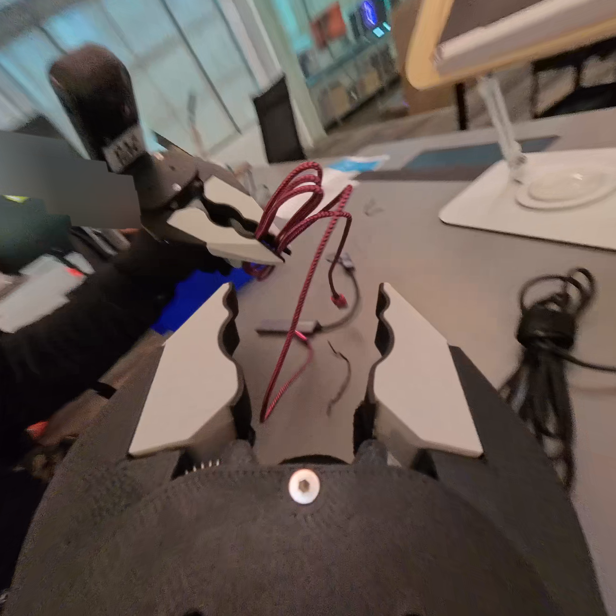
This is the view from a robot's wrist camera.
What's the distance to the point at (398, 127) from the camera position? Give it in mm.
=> 3104 mm
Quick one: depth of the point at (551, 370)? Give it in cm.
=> 17.3 cm
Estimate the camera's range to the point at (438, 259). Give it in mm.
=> 325 mm
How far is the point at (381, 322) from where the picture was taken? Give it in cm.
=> 10.4 cm
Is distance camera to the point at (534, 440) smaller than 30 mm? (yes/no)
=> No
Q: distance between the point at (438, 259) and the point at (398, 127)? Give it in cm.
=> 360.9 cm
